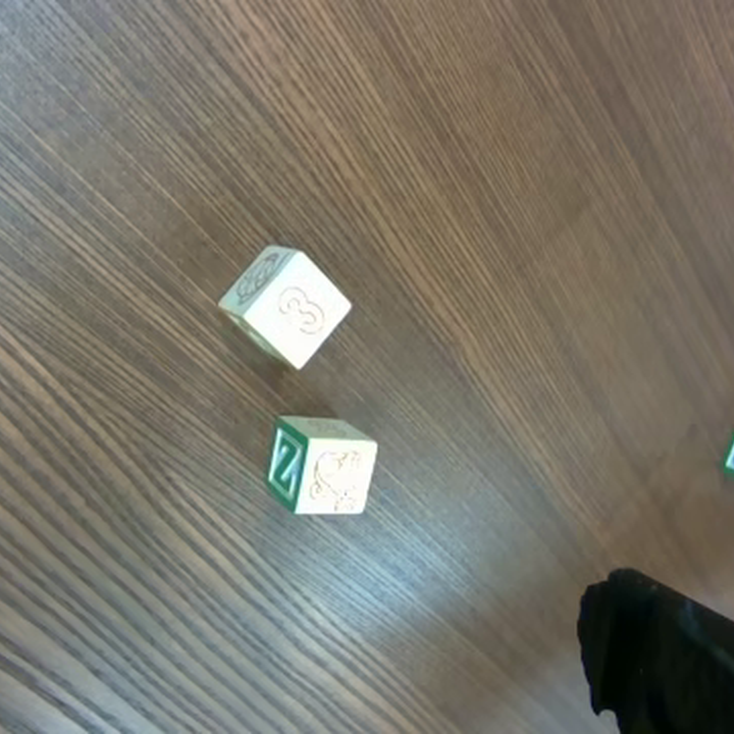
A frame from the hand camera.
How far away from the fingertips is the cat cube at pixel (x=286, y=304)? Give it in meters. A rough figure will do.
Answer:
0.14 metres
